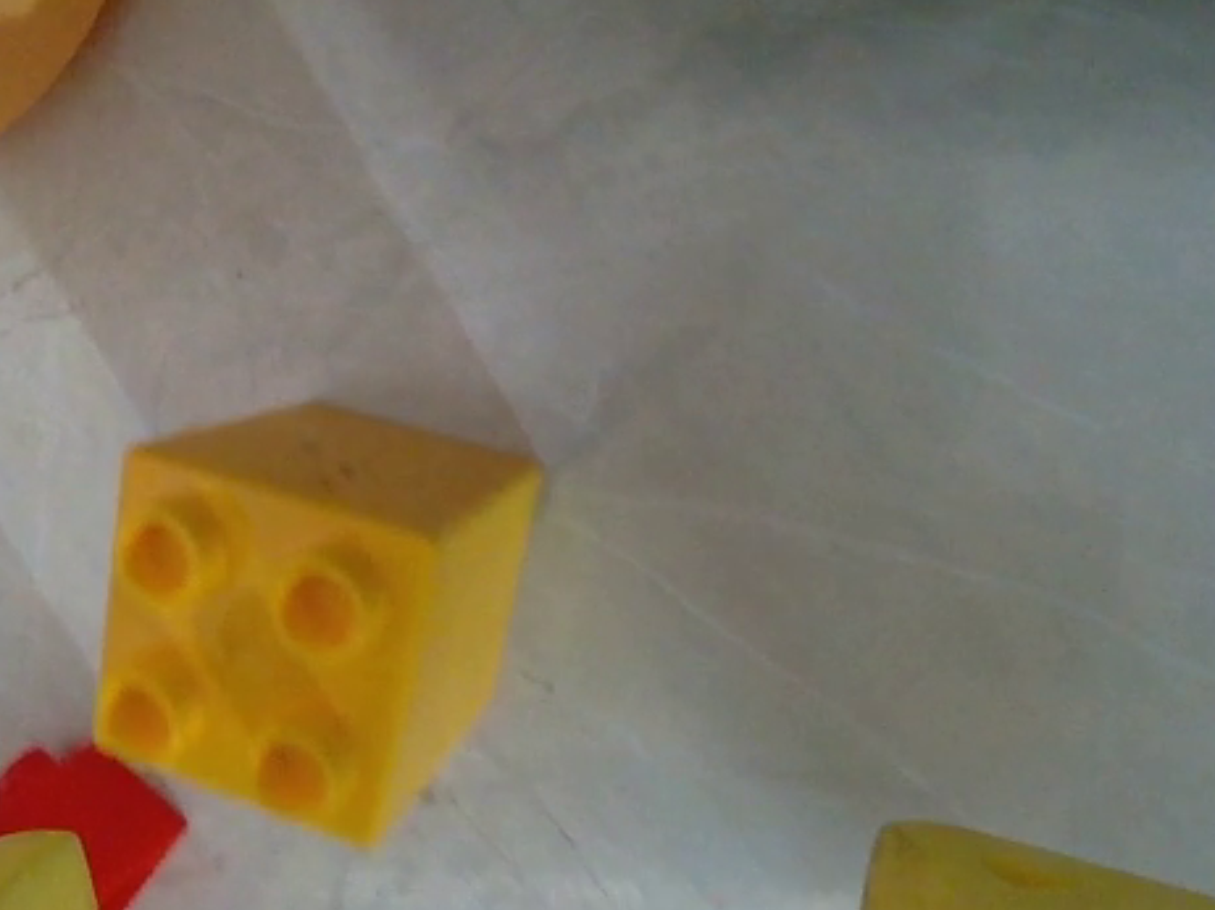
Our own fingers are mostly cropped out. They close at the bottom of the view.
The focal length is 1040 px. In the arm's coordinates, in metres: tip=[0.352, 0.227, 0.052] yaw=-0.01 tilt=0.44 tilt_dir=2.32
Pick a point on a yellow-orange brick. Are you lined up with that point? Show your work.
Yellow-orange brick: at (322, 556)
Where the gripper would land: (567, 732)
Error right in the picture: about -0.012 m
Error up in the picture: about 0.031 m
Picture right, in the arm's axes = (cos(yaw), sin(yaw)) = (cos(-0.01), sin(-0.01)) = (1.000, -0.010)
Picture up, in the arm's axes = (-sin(yaw), cos(yaw)) = (0.010, 1.000)
Move = error right * picture right + error up * picture up = -0.012 * (1.000, -0.010) + 0.031 * (0.010, 1.000) = (-0.012, 0.031) m
New position = tip + move = (0.352, 0.227) + (-0.012, 0.031) = (0.340, 0.258) m
Length of the move = sqrt((-0.012)^2 + 0.031^2) = 0.033 m
Lined up (within 0.02 m)? 0.033 >= 0.02, so no
